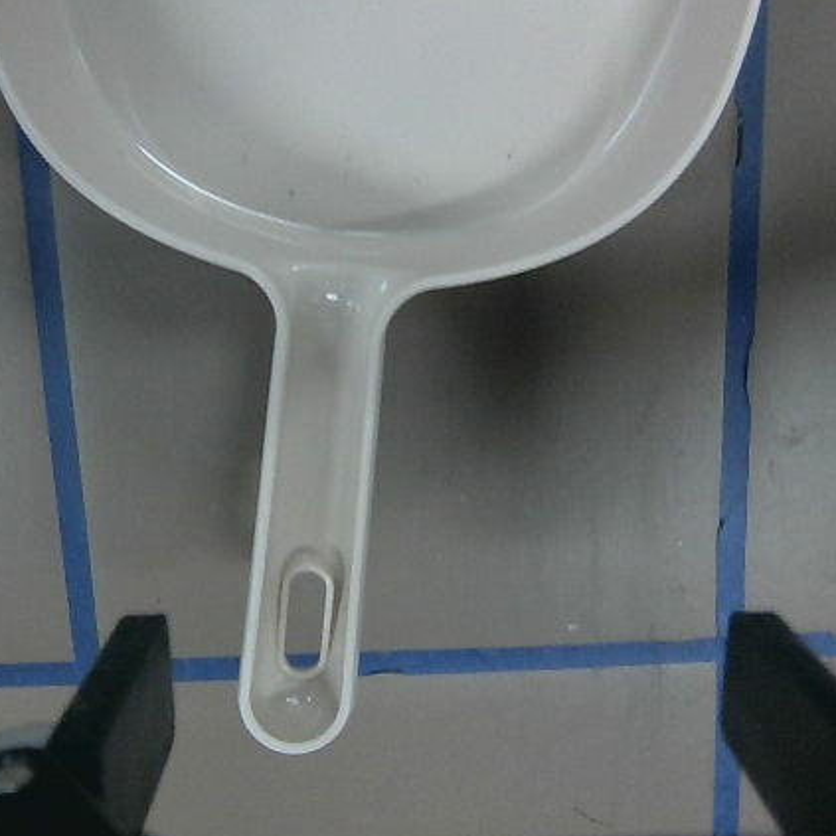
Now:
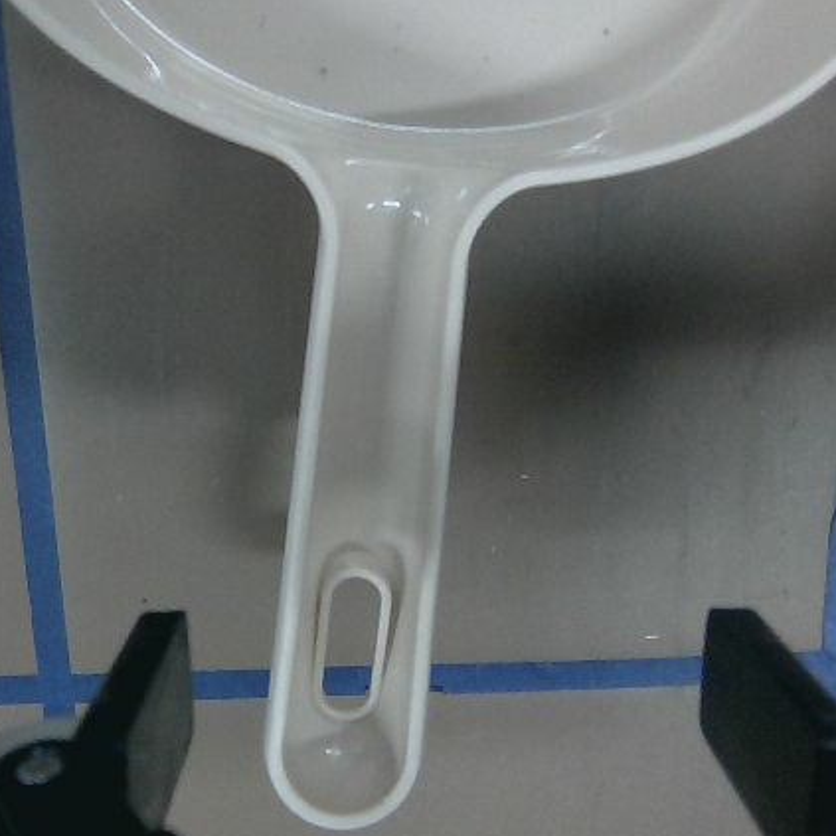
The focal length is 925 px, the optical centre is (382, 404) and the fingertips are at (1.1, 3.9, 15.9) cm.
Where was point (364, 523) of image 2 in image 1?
[313, 531]
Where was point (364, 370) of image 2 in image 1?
[311, 420]
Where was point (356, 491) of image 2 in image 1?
[306, 507]
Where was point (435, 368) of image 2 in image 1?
[362, 419]
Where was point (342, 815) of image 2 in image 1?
[296, 743]
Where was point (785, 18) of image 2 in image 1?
[639, 147]
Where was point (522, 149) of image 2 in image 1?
[435, 251]
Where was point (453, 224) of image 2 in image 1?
[374, 313]
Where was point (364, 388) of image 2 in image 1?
[311, 433]
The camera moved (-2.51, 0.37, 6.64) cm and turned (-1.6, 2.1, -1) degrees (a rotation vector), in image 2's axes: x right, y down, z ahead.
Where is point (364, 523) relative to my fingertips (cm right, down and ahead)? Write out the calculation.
Match in image 1: (313, 531)
Lens distortion: small
Corrected for the turn = (313, 531) rotated by (1.6, -2.1, 1) degrees = (277, 504)
Parallax in x = 277 - 364 = -87 px
Pixels from centre = 277 - 382 = -105 px
Depth = (focal length * move right - pixels from centre * move ahead) / parallax = (925 * (-2.51) - (-105) * 6.64) / (-87) = (-2321.75 - (-697.2)) / (-87) = -1624.55 / (-87) = 18.7 cm
Right of the camera = (x - centre x) * depth / focal length = (364 - 382) * 18.7 / 925 = -0.4 cm
Down from the camera = (y - centre y) * depth / focal length = (523 - 404) * 18.7 / 925 = 2.4 cm
From the fingertips = (right, down, depth) - fingertips = (-0.4, 2.4, 18.7) - (1.1, 3.9, 15.9) = (-1.5, -1.5, 2.8) cm
Between the fingers? no
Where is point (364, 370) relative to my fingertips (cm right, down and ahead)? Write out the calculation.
Match in image 1: (311, 420)
Lens distortion: small
Corrected for the turn = (311, 420) rotated by (1.6, -2.1, 1) degrees = (277, 393)
Parallax in x = 277 - 364 = -87 px
Pixels from centre = 277 - 382 = -105 px
Depth = (focal length * move right - pixels from centre * move ahead) / parallax = (925 * (-2.51) - (-105) * 6.64) / (-87) = (-2321.75 - (-697.2)) / (-87) = -1624.55 / (-87) = 18.7 cm
Right of the camera = (x - centre x) * depth / focal length = (364 - 382) * 18.7 / 925 = -0.4 cm
Down from the camera = (y - centre y) * depth / focal length = (370 - 404) * 18.7 / 925 = -0.7 cm
From the fingertips = (right, down, depth) - fingertips = (-0.4, -0.7, 18.7) - (1.1, 3.9, 15.9) = (-1.5, -4.6, 2.8) cm
Between the fingers? no
